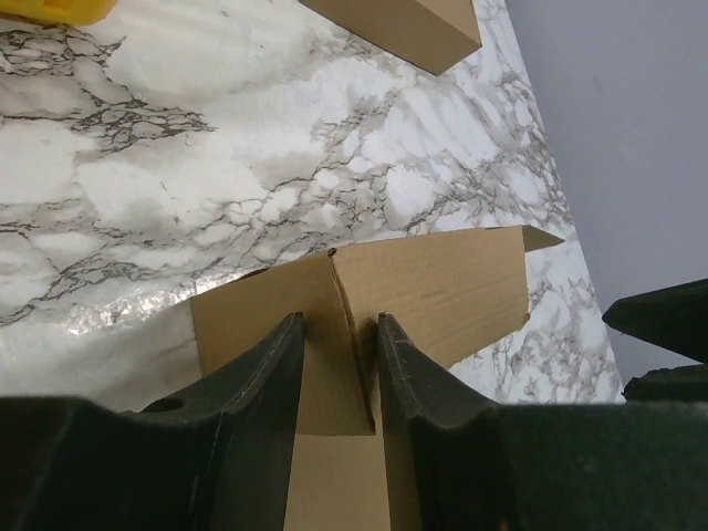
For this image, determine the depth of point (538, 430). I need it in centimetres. Point (538, 430) sits about 3.2 centimetres away.
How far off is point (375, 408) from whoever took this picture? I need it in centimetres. It's roughly 14.0 centimetres from the lens.
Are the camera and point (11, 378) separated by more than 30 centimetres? No.
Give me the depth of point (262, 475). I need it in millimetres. Looks like 88 millimetres.
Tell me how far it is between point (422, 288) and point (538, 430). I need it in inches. 5.4 inches
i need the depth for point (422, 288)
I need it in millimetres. Somewhere near 170 millimetres.
